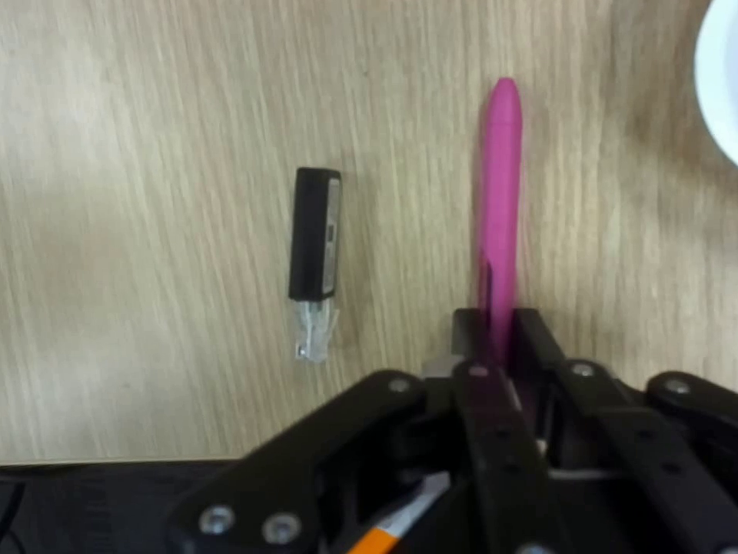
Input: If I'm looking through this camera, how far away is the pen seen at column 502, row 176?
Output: 0.152 metres
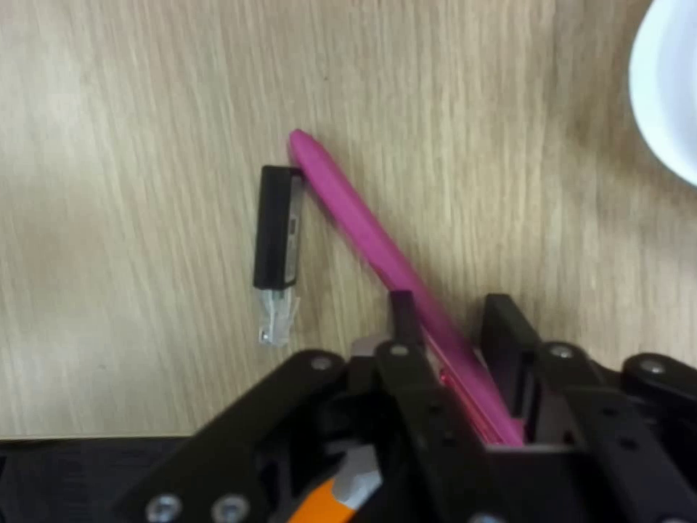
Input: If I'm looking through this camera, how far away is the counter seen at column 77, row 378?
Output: 0.205 metres
